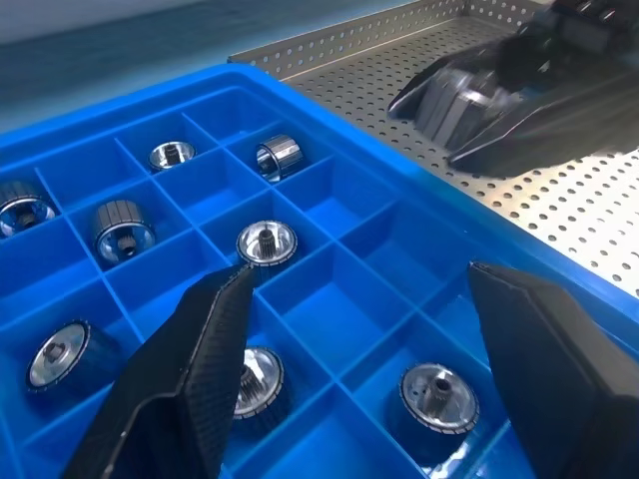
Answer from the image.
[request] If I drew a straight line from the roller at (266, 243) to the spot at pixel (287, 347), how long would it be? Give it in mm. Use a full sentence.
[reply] The 3D distance between the roller at (266, 243) and the spot at pixel (287, 347) comes to 60 mm.
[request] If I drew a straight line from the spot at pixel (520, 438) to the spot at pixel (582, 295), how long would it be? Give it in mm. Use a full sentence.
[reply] The 3D distance between the spot at pixel (520, 438) and the spot at pixel (582, 295) comes to 124 mm.
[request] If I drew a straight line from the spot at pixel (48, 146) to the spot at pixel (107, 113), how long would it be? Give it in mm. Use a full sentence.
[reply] The 3D distance between the spot at pixel (48, 146) and the spot at pixel (107, 113) comes to 41 mm.
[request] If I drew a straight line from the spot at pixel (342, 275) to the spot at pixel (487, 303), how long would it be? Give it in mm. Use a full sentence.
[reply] The 3D distance between the spot at pixel (342, 275) and the spot at pixel (487, 303) comes to 129 mm.
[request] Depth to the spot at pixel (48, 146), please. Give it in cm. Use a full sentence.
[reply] Looking through the camera, the spot at pixel (48, 146) is about 24.2 cm away.
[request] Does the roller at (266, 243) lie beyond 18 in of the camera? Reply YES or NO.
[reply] NO
